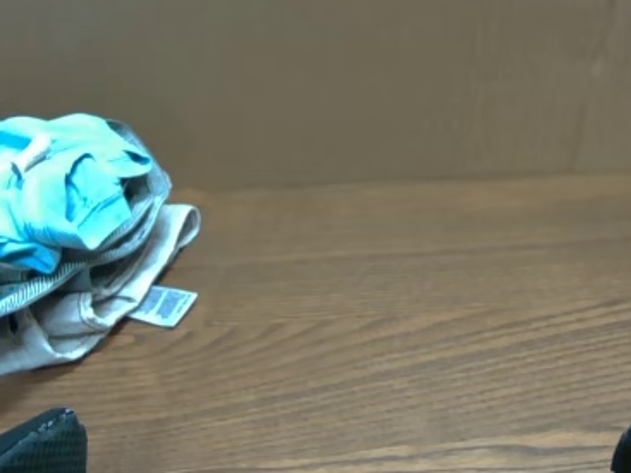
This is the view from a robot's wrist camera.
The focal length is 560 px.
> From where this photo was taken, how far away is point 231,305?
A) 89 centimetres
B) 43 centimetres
B)
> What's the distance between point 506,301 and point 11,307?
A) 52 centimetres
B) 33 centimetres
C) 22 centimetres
B)
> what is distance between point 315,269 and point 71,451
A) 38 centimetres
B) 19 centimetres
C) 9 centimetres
A)
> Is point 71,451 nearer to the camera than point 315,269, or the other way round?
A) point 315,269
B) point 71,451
B)
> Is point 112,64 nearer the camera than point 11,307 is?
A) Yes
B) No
B)
